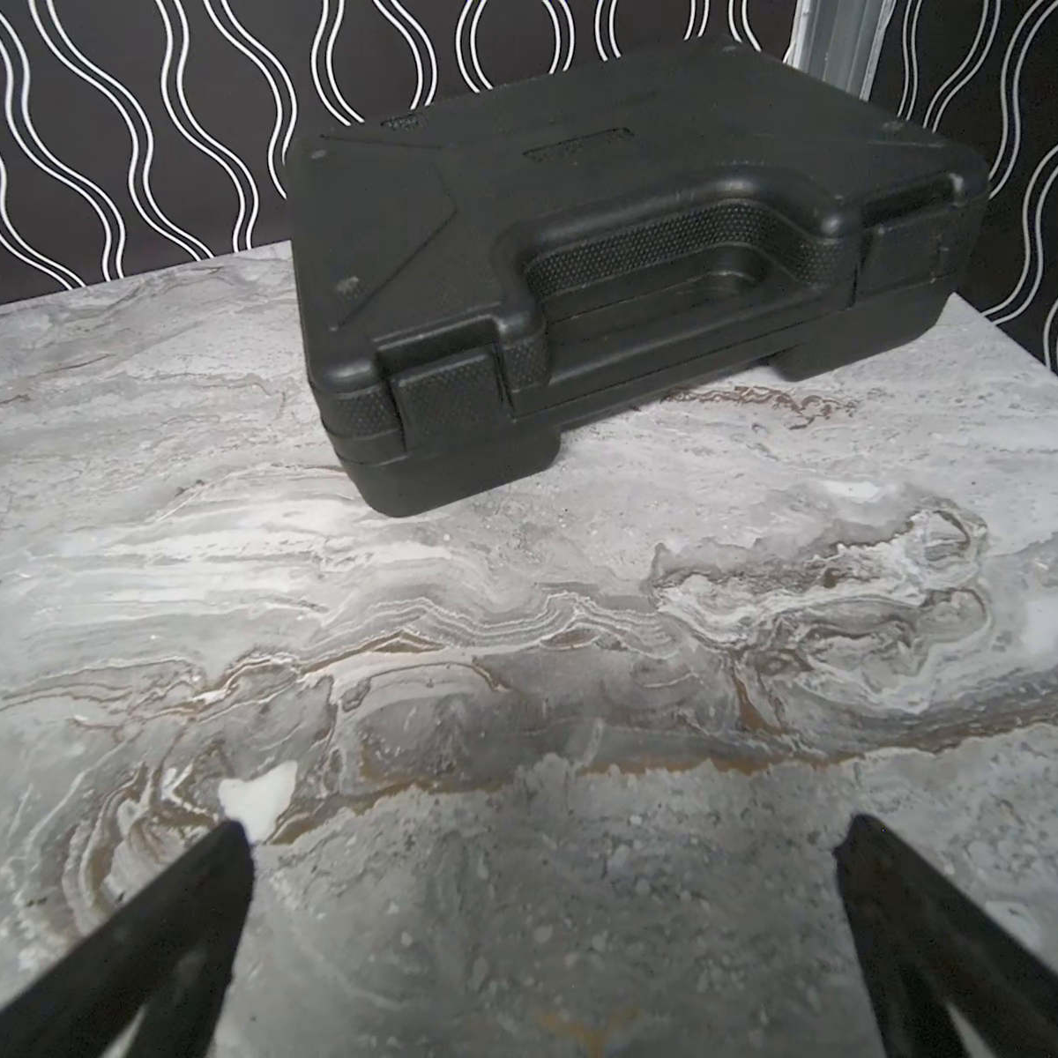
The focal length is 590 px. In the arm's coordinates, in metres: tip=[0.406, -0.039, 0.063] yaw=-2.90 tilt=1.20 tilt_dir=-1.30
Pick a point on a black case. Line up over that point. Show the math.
Black case: at (629, 239)
Going straight down, the gripper lands at: (573, 923)
Offset right in the picture ≈ 0.027 m
Offset up in the picture ≈ 0.186 m
Picture right, in the arm's axes = (cos(yaw), sin(yaw)) = (cos(-2.90), sin(-2.90)) = (-0.971, -0.239)
Picture up, in the arm's axes = (-sin(yaw), cos(yaw)) = (0.239, -0.971)
Move = offset right * picture right + offset up * picture up = 0.027 * (-0.971, -0.239) + 0.186 * (0.239, -0.971) = (0.018, -0.187) m
Target = tip + move = (0.406, -0.039) + (0.018, -0.187) = (0.424, -0.226) m
Length of the move = sqrt(0.018^2 + (-0.187)^2) = 0.188 m
Lined up to begin with (within 0.02 m)? 0.188 >= 0.02, so no
